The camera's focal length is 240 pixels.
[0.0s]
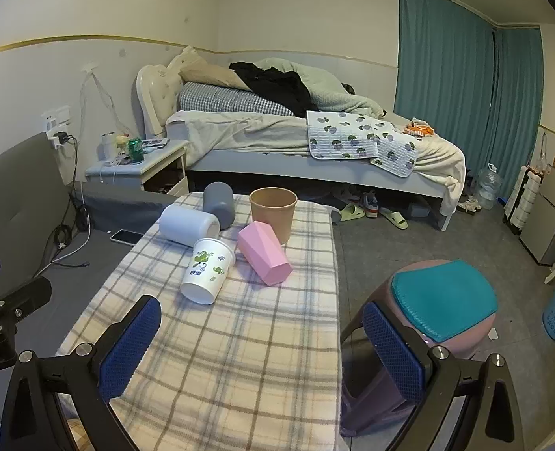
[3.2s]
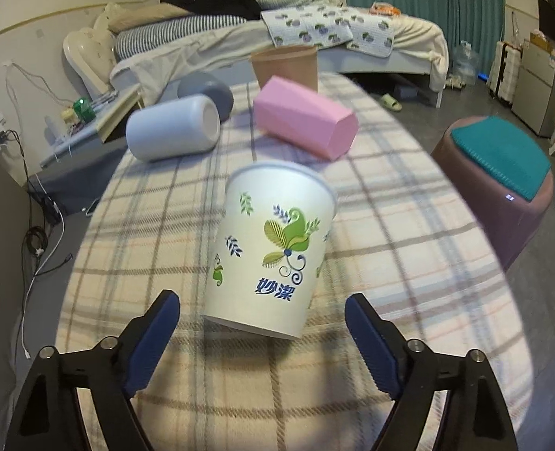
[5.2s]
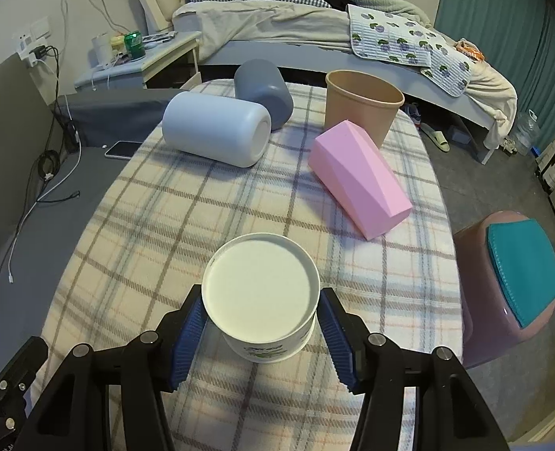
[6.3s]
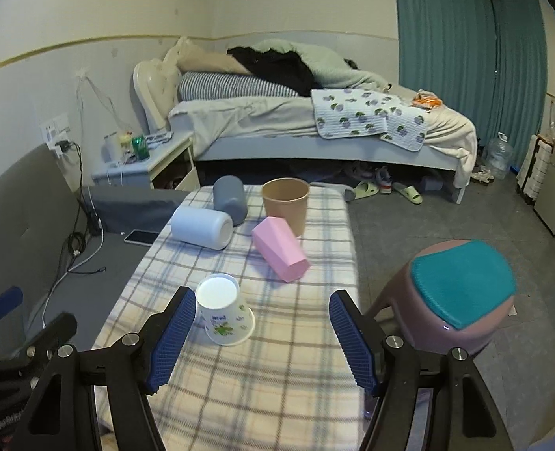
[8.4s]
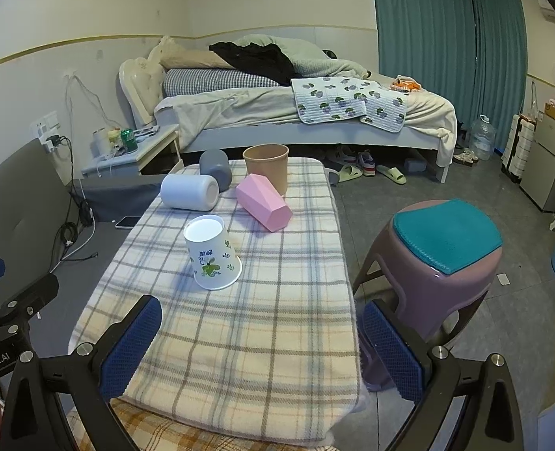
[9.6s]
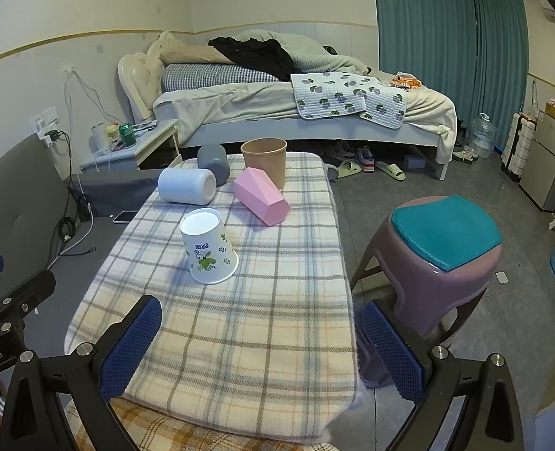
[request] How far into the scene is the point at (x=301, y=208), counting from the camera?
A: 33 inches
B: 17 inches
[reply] B
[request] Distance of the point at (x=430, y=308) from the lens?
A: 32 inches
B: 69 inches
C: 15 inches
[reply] C
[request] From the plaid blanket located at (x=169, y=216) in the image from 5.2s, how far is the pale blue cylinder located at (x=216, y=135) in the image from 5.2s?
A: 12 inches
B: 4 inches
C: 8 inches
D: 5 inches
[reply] B
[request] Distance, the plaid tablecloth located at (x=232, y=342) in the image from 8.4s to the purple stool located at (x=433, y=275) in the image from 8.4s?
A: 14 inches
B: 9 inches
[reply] A
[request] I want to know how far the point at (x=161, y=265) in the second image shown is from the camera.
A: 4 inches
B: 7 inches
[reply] B
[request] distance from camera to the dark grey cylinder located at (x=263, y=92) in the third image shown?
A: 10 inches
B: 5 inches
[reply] A
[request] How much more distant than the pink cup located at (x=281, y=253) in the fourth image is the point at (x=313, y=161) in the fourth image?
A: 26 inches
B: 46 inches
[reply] B
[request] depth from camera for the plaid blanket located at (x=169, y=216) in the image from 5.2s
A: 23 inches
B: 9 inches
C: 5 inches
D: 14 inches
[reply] B
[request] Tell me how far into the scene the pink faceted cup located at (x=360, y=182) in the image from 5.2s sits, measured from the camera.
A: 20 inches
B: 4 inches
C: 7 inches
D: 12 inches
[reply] C
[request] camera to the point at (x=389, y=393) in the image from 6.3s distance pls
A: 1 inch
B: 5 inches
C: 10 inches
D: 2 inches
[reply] D
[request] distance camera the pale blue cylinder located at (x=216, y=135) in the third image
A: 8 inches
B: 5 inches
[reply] A
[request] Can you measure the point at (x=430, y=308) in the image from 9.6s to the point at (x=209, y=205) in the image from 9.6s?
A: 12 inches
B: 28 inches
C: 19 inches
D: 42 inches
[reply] C
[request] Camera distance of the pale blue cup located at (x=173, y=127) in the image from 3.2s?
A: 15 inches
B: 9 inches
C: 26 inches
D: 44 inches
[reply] B
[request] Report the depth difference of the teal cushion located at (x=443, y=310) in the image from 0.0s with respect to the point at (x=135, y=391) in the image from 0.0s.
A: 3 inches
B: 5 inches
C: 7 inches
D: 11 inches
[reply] C
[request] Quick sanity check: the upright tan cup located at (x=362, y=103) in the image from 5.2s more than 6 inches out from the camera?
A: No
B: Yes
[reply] B
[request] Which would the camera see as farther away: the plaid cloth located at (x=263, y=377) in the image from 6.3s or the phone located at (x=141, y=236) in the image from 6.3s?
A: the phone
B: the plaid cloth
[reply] A
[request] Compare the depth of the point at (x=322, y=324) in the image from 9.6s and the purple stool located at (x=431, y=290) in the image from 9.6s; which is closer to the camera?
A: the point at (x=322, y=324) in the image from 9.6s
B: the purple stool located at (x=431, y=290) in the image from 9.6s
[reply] A
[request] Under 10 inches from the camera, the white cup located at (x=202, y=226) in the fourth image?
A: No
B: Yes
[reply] A
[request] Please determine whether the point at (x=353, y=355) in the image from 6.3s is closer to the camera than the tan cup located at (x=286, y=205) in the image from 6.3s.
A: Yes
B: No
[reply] A
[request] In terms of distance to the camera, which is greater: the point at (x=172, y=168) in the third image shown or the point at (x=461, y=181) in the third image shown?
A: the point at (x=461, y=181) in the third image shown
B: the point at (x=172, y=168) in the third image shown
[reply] A
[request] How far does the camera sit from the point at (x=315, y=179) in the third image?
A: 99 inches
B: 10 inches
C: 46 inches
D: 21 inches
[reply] B
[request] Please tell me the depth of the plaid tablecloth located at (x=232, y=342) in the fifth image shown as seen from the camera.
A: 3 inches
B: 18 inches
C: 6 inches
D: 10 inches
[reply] D
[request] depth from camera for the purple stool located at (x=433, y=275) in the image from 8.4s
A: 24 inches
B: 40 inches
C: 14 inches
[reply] C
